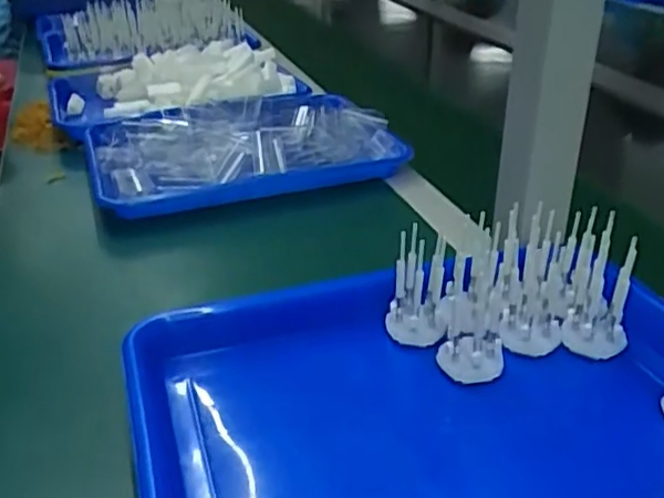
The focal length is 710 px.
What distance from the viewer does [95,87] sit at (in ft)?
3.429

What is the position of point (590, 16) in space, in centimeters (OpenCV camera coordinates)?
(16.9, -15.2, 46.3)

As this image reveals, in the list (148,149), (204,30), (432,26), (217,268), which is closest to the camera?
(217,268)

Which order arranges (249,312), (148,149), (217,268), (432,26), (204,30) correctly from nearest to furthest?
(249,312), (217,268), (148,149), (204,30), (432,26)

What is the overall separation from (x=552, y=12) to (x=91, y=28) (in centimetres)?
101.0

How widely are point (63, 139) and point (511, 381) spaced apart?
692 millimetres

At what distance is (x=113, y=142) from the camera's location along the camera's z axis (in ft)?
2.704

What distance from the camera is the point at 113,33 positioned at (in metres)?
1.218

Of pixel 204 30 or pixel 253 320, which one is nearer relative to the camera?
pixel 253 320

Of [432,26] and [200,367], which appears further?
[432,26]

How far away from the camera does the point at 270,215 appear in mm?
713

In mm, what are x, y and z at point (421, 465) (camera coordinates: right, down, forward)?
(58, 141, 460)

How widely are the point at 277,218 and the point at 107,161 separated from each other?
0.780 ft

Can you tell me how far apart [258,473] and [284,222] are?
11.36 inches

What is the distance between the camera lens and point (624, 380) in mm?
422

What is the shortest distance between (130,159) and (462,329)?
1.632ft

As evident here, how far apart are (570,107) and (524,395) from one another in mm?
210

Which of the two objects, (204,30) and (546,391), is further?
(204,30)

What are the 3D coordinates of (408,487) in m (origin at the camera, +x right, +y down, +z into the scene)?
(0.051, 0.158, 0.467)

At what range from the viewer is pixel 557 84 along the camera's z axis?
49.6cm

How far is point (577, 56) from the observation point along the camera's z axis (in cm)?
48.2

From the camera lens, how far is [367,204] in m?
0.728

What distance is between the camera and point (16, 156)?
2.827 ft
